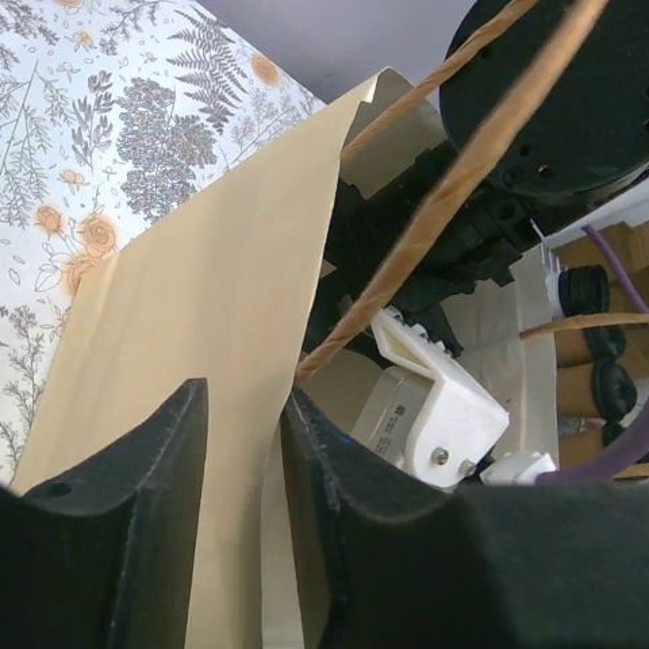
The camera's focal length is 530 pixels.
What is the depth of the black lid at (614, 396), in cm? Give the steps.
True size ~ 8.4 cm
Edge pixels: (612, 360), (616, 420)
Size in pixels = sqrt((616 - 612)**2 + (420 - 360)**2) = 60 px
Distance = focal length * true size / size in pixels = 530 * 8.4 / 60 = 74.2 cm
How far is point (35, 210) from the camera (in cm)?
39.3
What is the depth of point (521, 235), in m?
0.202
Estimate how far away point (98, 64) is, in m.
0.468
